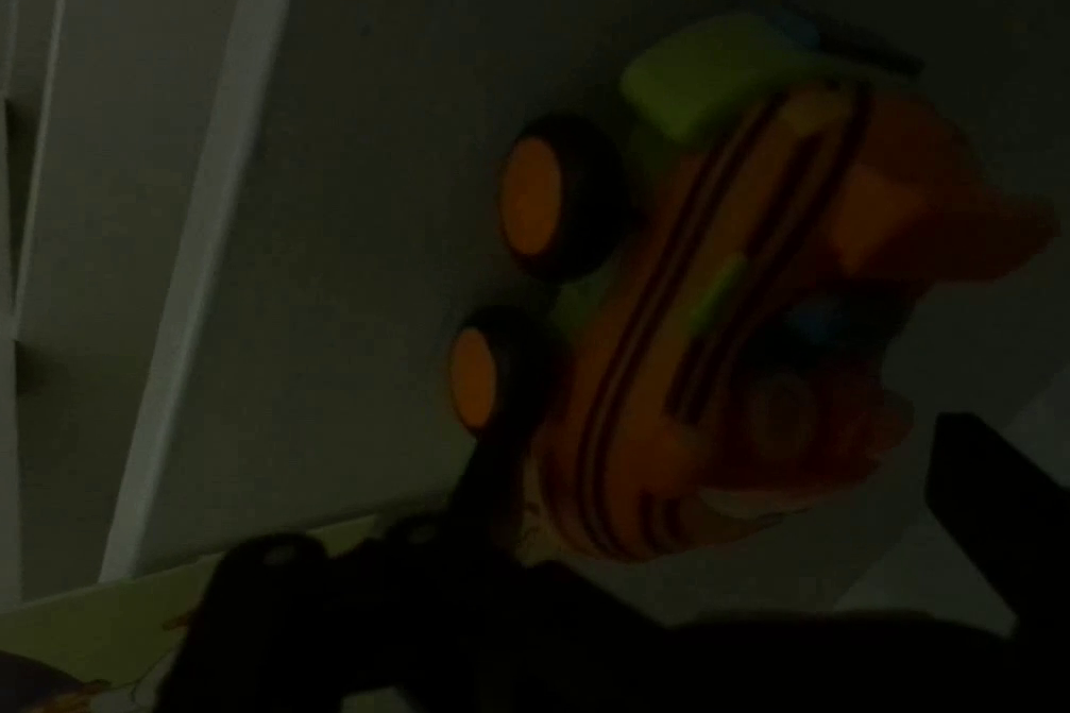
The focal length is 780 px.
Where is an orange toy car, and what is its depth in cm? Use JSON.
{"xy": [708, 413], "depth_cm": 13.3}
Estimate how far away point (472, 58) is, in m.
0.125
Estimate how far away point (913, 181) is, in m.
0.120
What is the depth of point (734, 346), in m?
0.130
